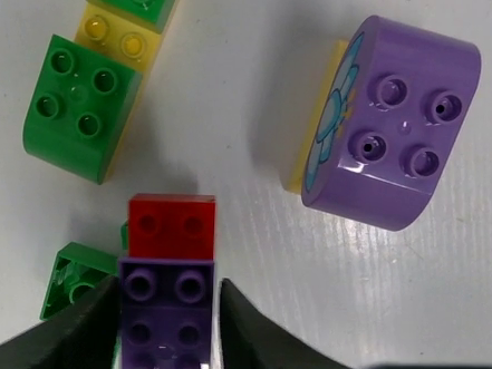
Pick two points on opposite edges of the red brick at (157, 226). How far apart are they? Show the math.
Physical size ~ 3.1 cm
Endpoints: (127, 226), (214, 228)
Apparent size = sqrt((214 - 127)**2 + (228 - 226)**2) = 87 px
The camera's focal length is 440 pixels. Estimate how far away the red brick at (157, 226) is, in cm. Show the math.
Distance from the camera = focal length * physical size / apparent size = 440 * 3.1 / 87 = 15.7 cm
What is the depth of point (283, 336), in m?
0.096
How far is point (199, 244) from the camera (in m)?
0.155
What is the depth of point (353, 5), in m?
0.170
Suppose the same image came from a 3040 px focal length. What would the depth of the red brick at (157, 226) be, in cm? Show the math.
Distance from the camera = focal length * physical size / apparent size = 3040 * 3.1 / 87 = 108.3 cm
